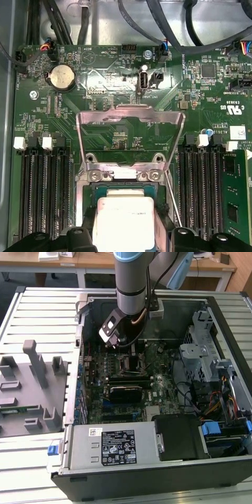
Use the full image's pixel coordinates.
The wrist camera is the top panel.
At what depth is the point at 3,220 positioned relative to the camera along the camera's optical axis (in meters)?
0.15

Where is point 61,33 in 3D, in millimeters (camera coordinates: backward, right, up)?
(-187, -59, 84)

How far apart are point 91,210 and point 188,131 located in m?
0.10

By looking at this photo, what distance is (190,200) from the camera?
0.542 ft

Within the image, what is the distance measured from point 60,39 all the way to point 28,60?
0.04 metres

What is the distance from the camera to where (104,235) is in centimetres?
14.9

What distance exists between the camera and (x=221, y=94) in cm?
18.1

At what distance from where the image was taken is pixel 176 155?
0.559ft

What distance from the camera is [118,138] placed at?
170 millimetres

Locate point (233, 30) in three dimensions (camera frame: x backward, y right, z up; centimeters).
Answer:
(-20.4, 10.2, 9.1)

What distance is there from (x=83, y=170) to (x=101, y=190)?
0.02 m

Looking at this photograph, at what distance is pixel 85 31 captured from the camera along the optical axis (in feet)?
0.63

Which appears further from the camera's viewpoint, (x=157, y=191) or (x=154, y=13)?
(x=157, y=191)

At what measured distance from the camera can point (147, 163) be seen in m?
0.17

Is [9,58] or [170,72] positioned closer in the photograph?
[9,58]

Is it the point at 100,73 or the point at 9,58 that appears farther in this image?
the point at 100,73

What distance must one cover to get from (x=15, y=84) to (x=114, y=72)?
84 mm
